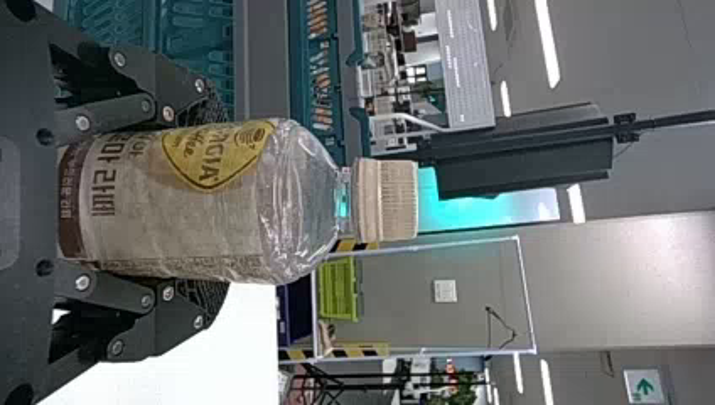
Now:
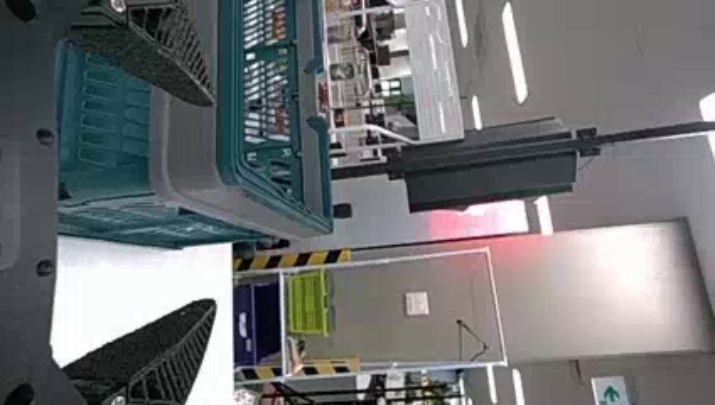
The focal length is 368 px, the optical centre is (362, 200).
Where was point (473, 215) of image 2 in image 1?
[502, 203]
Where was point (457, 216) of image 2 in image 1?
[487, 205]
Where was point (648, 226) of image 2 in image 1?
[689, 215]
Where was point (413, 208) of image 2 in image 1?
[444, 195]
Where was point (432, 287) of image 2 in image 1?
[460, 275]
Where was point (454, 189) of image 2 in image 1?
[484, 177]
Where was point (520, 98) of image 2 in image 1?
[551, 83]
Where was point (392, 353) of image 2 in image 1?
[420, 339]
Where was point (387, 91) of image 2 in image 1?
[412, 78]
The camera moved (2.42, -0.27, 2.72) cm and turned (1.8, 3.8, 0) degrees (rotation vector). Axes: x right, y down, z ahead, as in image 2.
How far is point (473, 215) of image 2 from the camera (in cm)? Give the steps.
In image 1: (502, 203)
Lens distortion: small
With the camera's turn undone = (502, 203) rotated by (-1.8, -3.8, 0) degrees = (475, 214)
Disparity in x = 475 - 473 = 2 px, too small to triangulate
Estimated depth ≈ 225.0 cm
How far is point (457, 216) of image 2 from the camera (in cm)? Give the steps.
In image 1: (487, 205)
Lens distortion: small
With the camera's turn undone = (487, 205) rotated by (-1.8, -3.8, 0) degrees = (460, 216)
Disparity in x = 460 - 457 = 3 px, too small to triangulate
Estimated depth ≈ 225.4 cm
